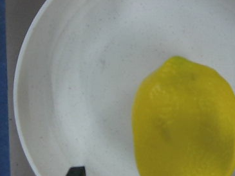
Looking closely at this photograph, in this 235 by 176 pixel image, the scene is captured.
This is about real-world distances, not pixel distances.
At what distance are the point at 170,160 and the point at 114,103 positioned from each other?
0.231 ft

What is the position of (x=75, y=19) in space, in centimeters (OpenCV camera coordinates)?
(-2.7, -4.5, 19.6)

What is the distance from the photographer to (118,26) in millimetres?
201

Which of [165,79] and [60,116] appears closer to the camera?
[165,79]

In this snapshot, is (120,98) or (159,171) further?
(120,98)

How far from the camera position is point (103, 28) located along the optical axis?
20.1 cm

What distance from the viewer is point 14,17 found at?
208 mm

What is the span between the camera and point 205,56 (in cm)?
20.2

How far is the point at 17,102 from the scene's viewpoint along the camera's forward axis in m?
0.190

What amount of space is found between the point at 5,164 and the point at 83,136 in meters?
0.061

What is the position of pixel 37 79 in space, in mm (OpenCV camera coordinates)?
(-51, -6, 200)

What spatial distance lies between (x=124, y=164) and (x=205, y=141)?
3.41 inches

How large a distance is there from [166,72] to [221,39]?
0.209 ft

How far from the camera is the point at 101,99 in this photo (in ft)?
0.695

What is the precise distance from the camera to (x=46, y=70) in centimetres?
20.3

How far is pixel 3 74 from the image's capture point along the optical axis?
21.6cm
